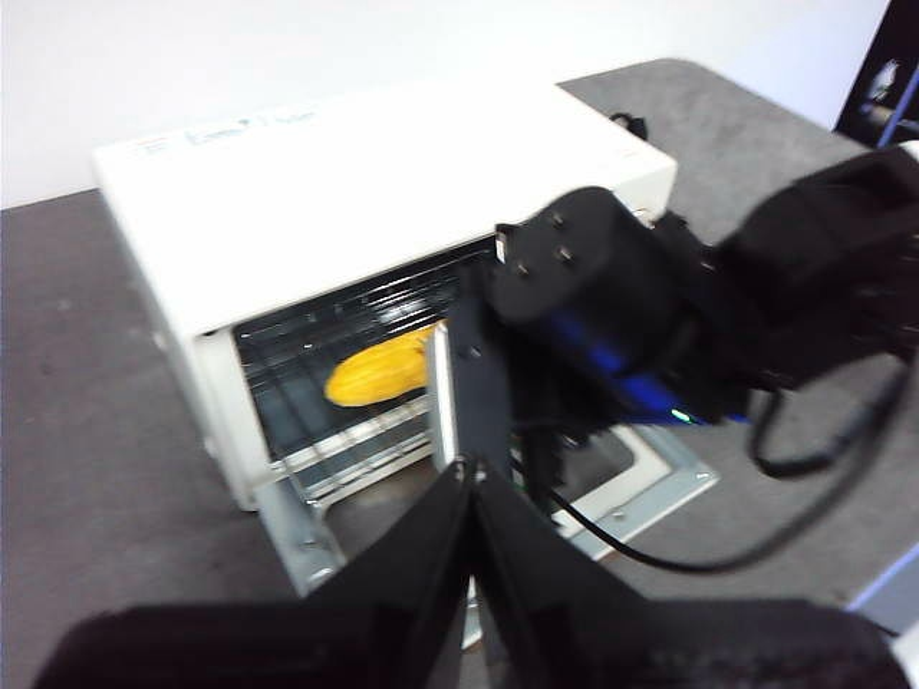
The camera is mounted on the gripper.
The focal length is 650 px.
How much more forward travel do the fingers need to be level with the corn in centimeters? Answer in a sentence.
The axial distance from the jaws to the corn is 30 cm.
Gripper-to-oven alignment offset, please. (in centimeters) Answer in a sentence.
Centering the claw on the oven means moving it 7 cm left and 3 cm up.
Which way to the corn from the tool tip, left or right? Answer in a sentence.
In this image, the corn sits on the gripper's left.
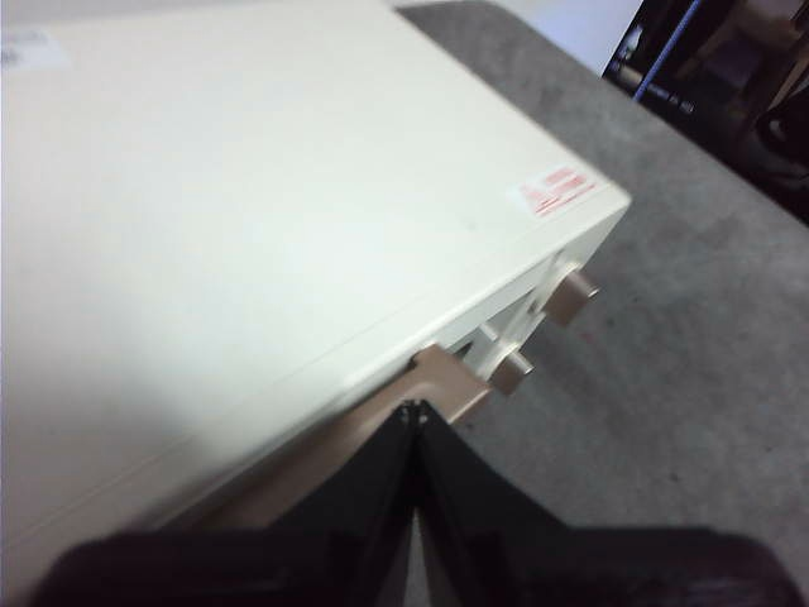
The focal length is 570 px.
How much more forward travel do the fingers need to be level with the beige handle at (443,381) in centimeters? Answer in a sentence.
The axial distance from the jaws to the beige handle at (443,381) is 7 cm.
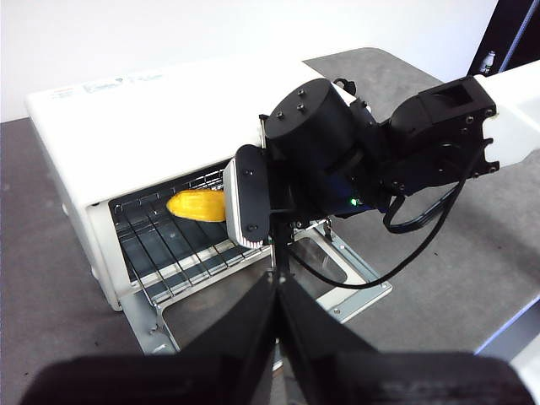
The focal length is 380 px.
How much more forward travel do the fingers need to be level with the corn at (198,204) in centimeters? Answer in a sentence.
The axial distance from the jaws to the corn at (198,204) is 22 cm.
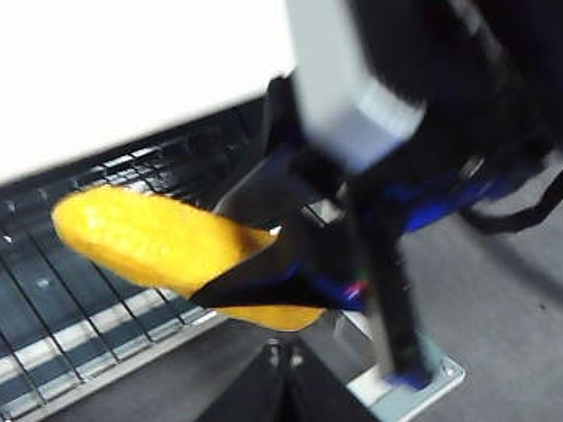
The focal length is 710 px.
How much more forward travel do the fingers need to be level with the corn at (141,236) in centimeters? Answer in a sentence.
The axial distance from the jaws to the corn at (141,236) is 14 cm.
